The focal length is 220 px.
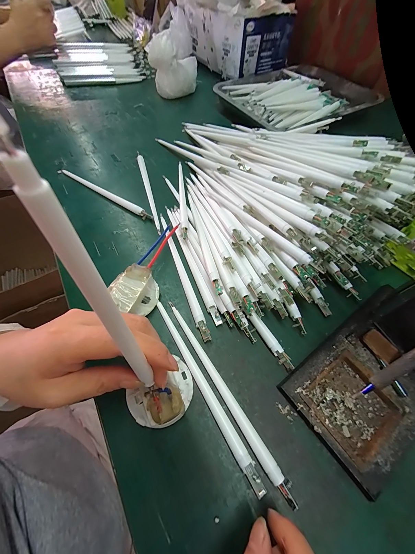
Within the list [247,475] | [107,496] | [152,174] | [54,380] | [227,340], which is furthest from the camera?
[152,174]

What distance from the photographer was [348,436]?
7.84 inches

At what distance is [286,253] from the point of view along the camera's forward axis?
258mm

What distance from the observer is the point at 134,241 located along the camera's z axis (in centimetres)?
31.4

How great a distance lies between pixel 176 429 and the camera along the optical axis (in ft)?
0.65

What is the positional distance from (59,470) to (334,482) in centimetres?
32.2

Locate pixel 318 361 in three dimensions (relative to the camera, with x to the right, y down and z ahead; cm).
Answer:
(11.4, 8.7, 22.6)

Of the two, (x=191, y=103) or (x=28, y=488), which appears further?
(x=191, y=103)

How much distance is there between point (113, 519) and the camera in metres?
0.27

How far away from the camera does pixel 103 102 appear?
0.54 meters

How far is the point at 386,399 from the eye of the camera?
209mm

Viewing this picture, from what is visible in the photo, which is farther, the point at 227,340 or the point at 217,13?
the point at 217,13

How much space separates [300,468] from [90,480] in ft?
0.89

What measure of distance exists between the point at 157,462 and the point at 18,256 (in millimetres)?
1101

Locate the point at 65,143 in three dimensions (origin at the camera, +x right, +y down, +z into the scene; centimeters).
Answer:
(-28.1, -26.4, 43.6)

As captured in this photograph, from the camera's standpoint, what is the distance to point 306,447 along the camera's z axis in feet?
0.64

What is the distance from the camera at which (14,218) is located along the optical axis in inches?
33.29

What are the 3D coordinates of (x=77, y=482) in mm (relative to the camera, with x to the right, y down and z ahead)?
(-164, 260, 278)

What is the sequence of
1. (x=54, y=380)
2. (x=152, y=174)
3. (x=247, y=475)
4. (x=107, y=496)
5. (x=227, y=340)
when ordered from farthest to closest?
1. (x=152, y=174)
2. (x=107, y=496)
3. (x=227, y=340)
4. (x=247, y=475)
5. (x=54, y=380)

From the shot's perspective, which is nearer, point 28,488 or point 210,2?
point 28,488

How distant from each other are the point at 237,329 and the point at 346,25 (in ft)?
2.50

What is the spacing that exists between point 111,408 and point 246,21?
777 millimetres
